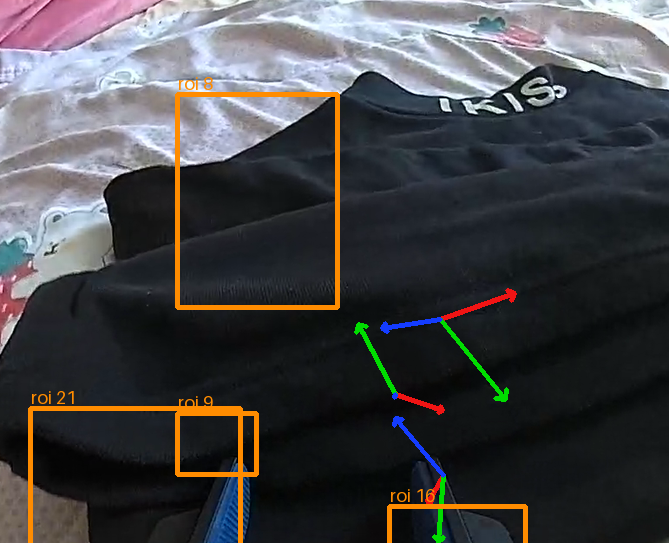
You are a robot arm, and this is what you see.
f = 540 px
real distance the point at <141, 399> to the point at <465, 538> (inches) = 3.1
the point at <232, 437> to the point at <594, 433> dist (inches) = 3.7
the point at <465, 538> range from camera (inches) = 3.2
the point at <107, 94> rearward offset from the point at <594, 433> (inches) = 9.1
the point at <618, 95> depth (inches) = 11.5
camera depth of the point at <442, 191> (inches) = 6.1
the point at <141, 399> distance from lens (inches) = 4.6
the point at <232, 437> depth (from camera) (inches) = 4.5
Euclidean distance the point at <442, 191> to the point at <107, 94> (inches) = 11.9
